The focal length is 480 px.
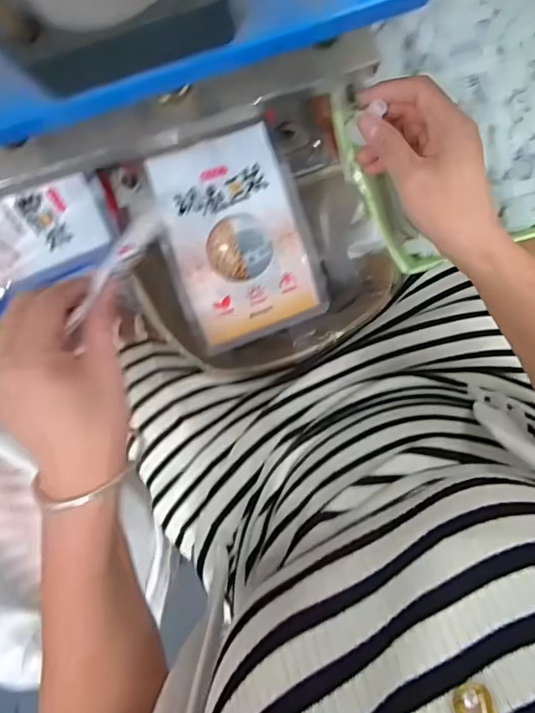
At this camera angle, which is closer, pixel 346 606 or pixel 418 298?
pixel 346 606

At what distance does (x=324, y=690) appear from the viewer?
0.22 metres

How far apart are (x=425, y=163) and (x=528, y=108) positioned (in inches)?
6.08

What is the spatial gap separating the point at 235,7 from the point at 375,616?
0.26m

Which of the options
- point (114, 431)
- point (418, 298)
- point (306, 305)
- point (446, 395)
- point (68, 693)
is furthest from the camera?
point (418, 298)

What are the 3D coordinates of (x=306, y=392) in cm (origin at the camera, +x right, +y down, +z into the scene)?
(4.4, 3.3, 53.2)

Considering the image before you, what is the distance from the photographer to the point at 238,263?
362 mm

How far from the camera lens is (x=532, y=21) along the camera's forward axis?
303 mm

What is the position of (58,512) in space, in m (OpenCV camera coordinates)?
(-0.113, 0.080, 0.296)

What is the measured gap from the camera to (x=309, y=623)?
0.792 ft

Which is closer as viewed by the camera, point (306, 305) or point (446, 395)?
point (306, 305)

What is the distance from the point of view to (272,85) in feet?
0.83

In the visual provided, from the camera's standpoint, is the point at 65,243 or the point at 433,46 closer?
the point at 433,46

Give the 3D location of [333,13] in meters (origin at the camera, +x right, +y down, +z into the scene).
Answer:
(0.026, -0.136, 0.166)

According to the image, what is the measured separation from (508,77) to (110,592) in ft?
1.48

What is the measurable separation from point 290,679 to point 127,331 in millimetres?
395

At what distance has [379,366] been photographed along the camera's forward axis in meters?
0.53

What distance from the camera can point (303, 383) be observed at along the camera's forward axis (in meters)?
0.53

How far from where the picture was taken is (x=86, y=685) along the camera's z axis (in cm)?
32.9

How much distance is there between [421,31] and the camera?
0.33 meters

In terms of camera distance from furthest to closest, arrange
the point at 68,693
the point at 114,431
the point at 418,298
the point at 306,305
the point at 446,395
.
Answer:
the point at 418,298
the point at 446,395
the point at 306,305
the point at 68,693
the point at 114,431

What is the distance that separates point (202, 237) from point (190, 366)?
202 mm

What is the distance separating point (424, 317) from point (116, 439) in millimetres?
346
